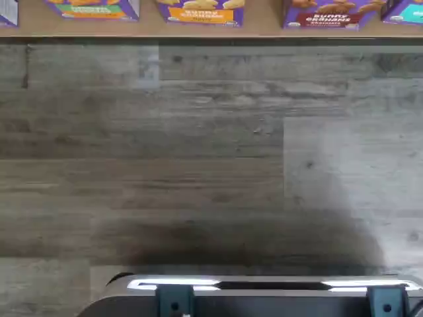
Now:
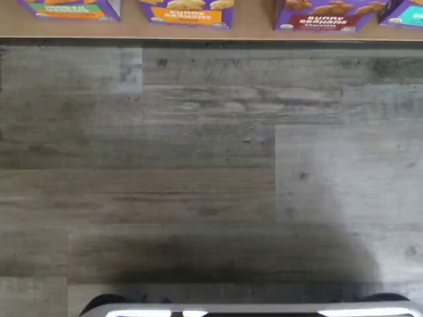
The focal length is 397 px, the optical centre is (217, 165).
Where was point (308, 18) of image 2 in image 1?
[314, 16]
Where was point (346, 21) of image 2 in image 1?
[349, 19]
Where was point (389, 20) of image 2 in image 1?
[391, 18]
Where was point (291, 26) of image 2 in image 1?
[298, 24]
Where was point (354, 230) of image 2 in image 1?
[358, 217]
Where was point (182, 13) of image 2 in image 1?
[197, 13]
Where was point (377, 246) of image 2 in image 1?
[380, 232]
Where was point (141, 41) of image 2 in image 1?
[158, 40]
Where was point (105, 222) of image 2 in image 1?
[124, 208]
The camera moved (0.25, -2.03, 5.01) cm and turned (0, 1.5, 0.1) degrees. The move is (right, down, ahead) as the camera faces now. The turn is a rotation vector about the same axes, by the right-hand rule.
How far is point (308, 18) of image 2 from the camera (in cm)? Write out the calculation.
In image 1: (314, 16)
Lens distortion: small
Corrected for the turn = (314, 16) rotated by (0, -1.5, -0.1) degrees = (303, 17)
Disparity in x = 303 - 308 = -5 px, too small to triangulate
Depth ≈ 60.8 cm
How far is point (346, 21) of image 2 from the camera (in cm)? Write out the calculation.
In image 1: (349, 19)
Lens distortion: small
Corrected for the turn = (349, 19) rotated by (0, -1.5, -0.1) degrees = (337, 20)
Disparity in x = 337 - 346 = -9 px, too small to triangulate
Depth ≈ 61.6 cm
